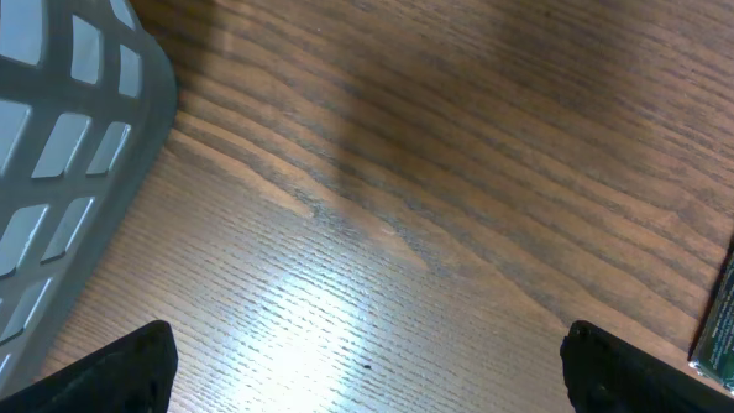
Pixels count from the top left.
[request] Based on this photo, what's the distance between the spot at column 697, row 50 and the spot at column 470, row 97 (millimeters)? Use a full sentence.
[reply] The distance from the spot at column 697, row 50 to the spot at column 470, row 97 is 101 mm.
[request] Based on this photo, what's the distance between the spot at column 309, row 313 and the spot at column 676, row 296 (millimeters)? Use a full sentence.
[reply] The distance from the spot at column 309, row 313 to the spot at column 676, row 296 is 172 mm.
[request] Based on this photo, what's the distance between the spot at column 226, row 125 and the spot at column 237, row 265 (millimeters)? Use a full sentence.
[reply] The distance from the spot at column 226, row 125 to the spot at column 237, row 265 is 70 mm.
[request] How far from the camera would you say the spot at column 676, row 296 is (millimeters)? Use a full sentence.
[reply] The camera sees the spot at column 676, row 296 at a depth of 183 mm.
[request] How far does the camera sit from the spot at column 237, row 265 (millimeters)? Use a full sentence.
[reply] The z-distance from the camera to the spot at column 237, row 265 is 201 mm.
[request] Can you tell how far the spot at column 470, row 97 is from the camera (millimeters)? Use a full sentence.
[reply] From the viewpoint of this photo, the spot at column 470, row 97 is 186 mm away.
